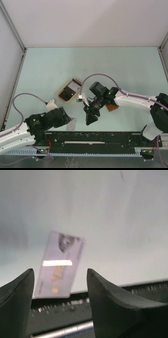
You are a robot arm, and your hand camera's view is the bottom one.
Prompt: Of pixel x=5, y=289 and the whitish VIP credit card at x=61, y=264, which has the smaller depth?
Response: pixel x=5, y=289

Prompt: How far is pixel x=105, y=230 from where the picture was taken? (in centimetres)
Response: 21.9

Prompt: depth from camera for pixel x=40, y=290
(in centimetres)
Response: 18.5

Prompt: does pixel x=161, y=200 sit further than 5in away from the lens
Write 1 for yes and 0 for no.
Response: 1

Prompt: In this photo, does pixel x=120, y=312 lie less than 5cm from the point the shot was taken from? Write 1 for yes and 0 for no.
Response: 0

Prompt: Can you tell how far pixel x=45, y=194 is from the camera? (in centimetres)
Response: 15.3

